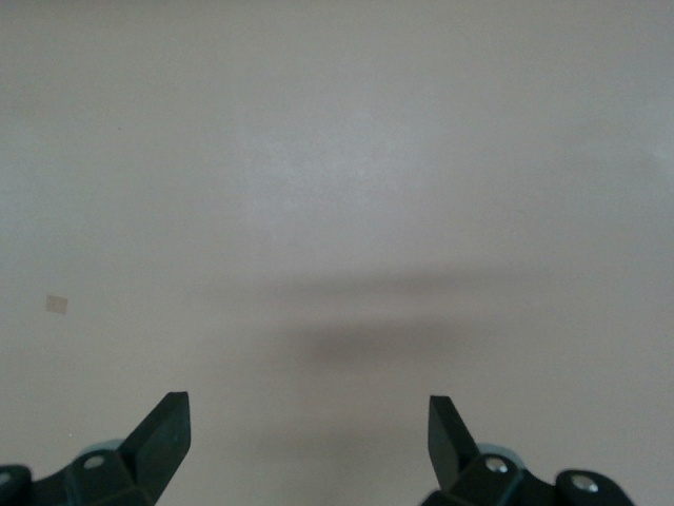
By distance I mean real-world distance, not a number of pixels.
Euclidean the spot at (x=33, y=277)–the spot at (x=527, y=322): 68.8 centimeters
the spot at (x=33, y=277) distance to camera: 56.5 centimeters
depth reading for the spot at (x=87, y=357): 57.4 centimeters
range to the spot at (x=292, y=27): 52.5 centimeters
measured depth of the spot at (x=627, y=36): 51.6 centimeters
